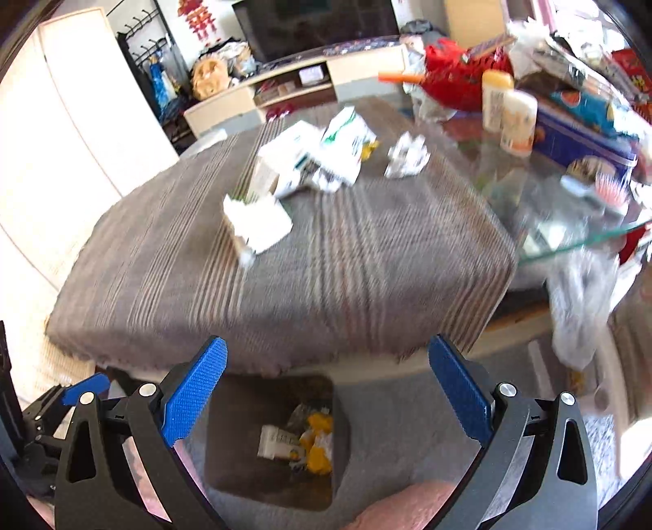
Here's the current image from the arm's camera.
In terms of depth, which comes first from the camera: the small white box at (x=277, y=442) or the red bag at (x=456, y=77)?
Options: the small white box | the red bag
the red bag
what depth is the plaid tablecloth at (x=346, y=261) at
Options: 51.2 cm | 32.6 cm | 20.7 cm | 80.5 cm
20.7 cm
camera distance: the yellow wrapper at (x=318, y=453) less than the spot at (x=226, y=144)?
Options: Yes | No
Yes
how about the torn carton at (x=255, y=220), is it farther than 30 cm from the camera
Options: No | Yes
No
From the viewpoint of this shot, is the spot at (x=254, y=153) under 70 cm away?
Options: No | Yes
Yes
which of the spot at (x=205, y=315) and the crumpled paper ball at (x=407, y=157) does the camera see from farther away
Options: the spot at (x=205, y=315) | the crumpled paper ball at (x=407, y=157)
the crumpled paper ball at (x=407, y=157)
